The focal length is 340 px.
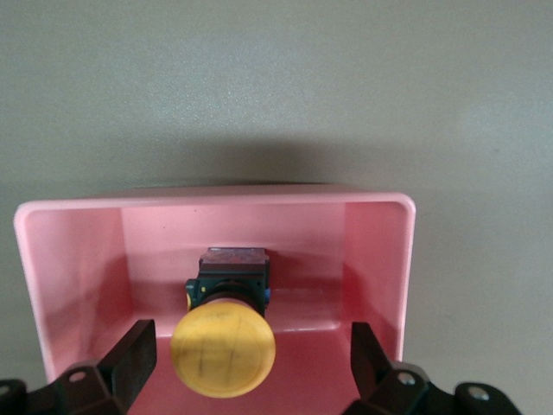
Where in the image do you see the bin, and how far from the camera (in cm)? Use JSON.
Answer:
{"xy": [217, 197], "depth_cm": 12.4}

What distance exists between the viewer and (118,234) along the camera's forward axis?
0.180 metres

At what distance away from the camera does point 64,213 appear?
13.3cm

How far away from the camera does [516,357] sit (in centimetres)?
22.9

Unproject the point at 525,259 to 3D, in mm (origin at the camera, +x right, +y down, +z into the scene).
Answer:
(160, 33, 214)

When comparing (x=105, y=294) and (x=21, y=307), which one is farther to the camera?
(x=21, y=307)

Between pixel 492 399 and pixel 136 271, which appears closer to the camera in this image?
pixel 492 399

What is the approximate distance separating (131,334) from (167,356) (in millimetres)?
68

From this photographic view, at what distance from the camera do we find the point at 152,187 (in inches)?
7.31

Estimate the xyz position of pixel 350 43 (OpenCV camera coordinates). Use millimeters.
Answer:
(38, -88, 177)

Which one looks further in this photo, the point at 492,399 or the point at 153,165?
the point at 153,165

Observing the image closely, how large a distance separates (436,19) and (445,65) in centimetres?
2.4

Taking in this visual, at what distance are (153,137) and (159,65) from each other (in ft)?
0.123

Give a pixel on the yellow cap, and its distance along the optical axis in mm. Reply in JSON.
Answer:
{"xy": [223, 350], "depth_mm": 117}

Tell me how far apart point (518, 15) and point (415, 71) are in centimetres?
6.3

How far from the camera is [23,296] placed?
0.192m

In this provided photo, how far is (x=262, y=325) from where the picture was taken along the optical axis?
0.392 feet

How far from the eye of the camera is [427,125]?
190 mm

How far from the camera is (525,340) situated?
227 mm
